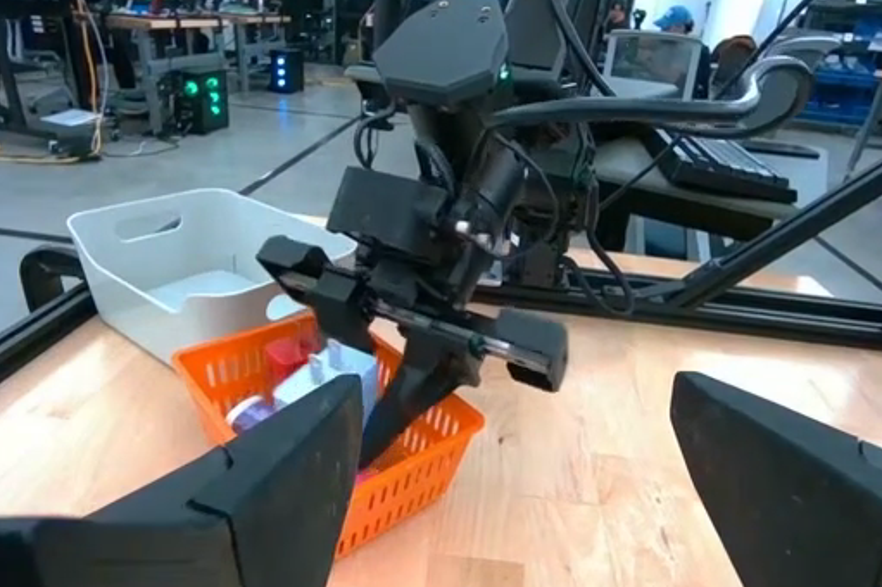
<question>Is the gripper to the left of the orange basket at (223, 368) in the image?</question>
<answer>No</answer>
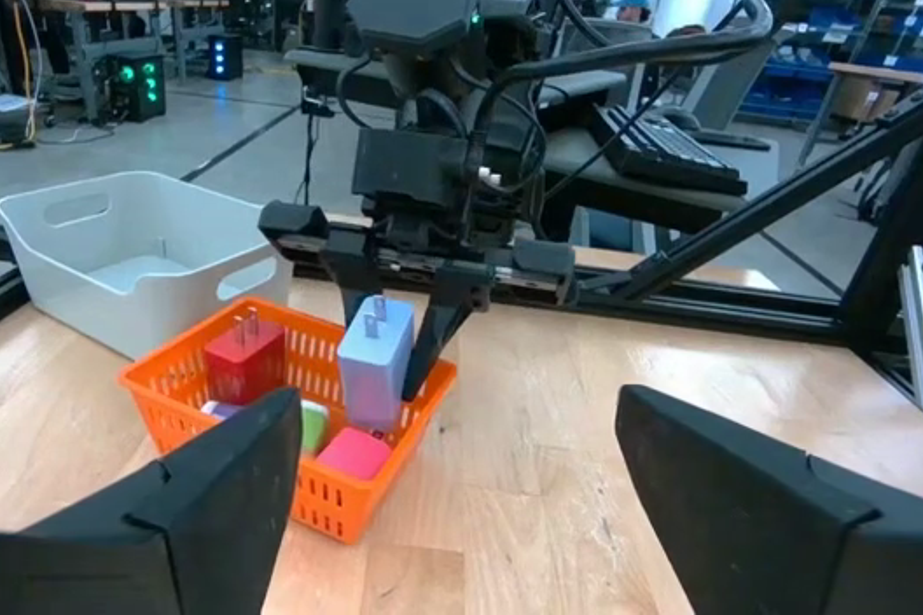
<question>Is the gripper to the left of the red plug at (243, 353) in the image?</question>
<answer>No</answer>
